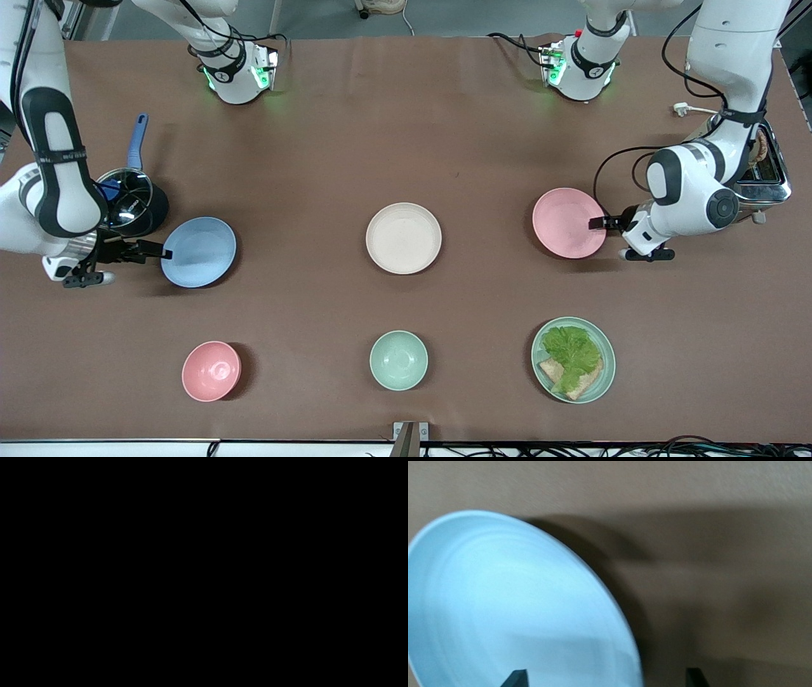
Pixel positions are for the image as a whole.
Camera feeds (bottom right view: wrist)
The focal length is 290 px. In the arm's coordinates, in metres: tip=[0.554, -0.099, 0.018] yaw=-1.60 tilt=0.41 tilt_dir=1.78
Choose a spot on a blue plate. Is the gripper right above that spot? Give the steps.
Blue plate: at (514, 623)
Going straight down, the gripper lands at: (617, 663)
Gap right in the image ≈ -0.081 m
Gap up in the image ≈ 0.014 m
Image right, in the arm's axes = (cos(yaw), sin(yaw)) = (cos(-1.60), sin(-1.60)) = (-0.029, -1.000)
Image up, in the arm's axes = (-sin(yaw), cos(yaw)) = (1.000, -0.029)
Move = gap right × image right + gap up × image up = -0.081 × (-0.029, -1.000) + 0.014 × (1.000, -0.029) = (0.016, 0.081) m
Target = tip + move = (0.554, -0.099) + (0.016, 0.081) = (0.570, -0.018) m
Distance to move = √(0.016² + 0.081²) = 0.083 m
Lined up (within 0.02 m)? 0.083 ≥ 0.02, so no
